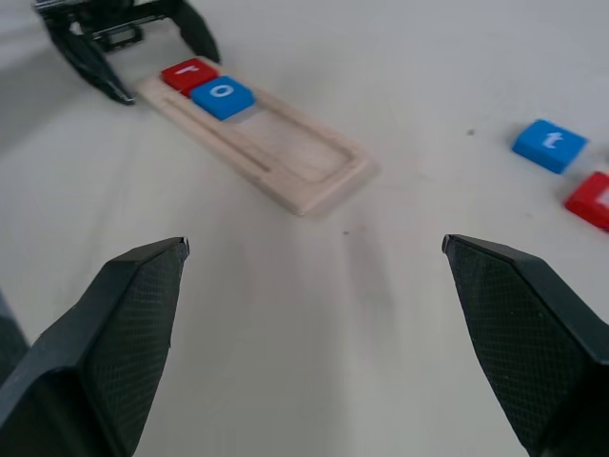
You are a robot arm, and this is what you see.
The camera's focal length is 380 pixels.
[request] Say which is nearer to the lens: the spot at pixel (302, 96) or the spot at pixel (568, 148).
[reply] spot at pixel (568, 148)
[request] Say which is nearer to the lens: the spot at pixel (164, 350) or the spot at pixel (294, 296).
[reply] spot at pixel (164, 350)
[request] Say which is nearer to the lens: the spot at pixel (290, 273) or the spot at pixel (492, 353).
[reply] spot at pixel (492, 353)
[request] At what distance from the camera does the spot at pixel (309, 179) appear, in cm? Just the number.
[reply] 21.3
